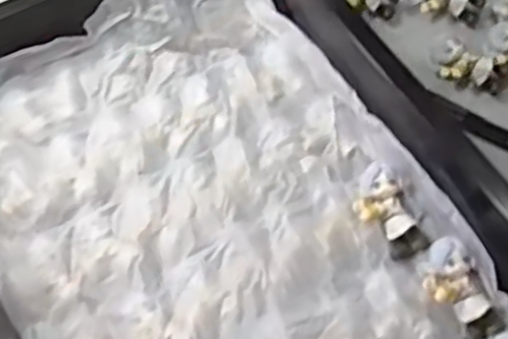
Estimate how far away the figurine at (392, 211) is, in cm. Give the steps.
Opposite edges: (364, 171), (412, 257)
Physical span ≈ 6.3 cm
Span in the image = √((412 - 364)² + (257 - 171)²) = 98 px
Focal length ≈ 690 px
Depth = focal length · physical span / span in the image = 690 · 6.3 / 98 = 44.4 cm
